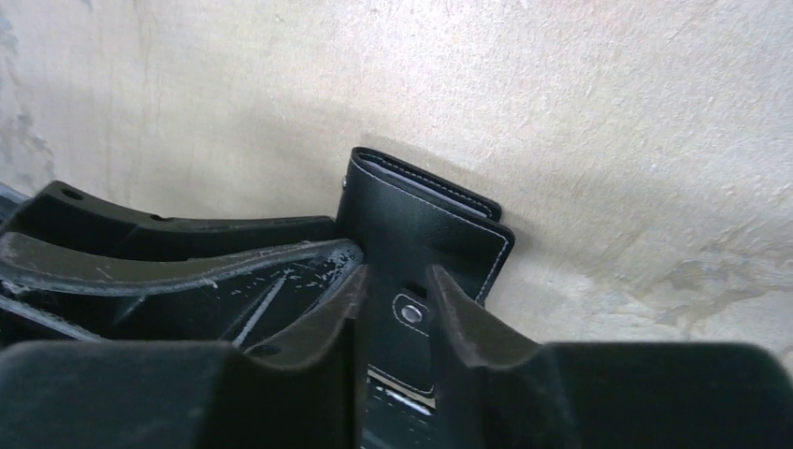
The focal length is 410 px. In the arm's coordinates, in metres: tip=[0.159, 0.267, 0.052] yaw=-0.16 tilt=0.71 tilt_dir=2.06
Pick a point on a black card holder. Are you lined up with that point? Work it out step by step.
Black card holder: at (420, 224)
Where the gripper would land if lowered straight down: (429, 248)
Error right in the picture ≈ -0.004 m
Error up in the picture ≈ 0.011 m
Picture right, in the arm's axes = (cos(yaw), sin(yaw)) = (cos(-0.16), sin(-0.16)) = (0.987, -0.159)
Picture up, in the arm's axes = (-sin(yaw), cos(yaw)) = (0.159, 0.987)
Move = error right · picture right + error up · picture up = -0.004 · (0.987, -0.159) + 0.011 · (0.159, 0.987) = (-0.002, 0.011) m
New position = tip + move = (0.159, 0.267) + (-0.002, 0.011) = (0.157, 0.278) m
Length of the move = √((-0.002)² + 0.011²) = 0.011 m
Lined up (within 0.02 m)? 0.011 < 0.02, so yes
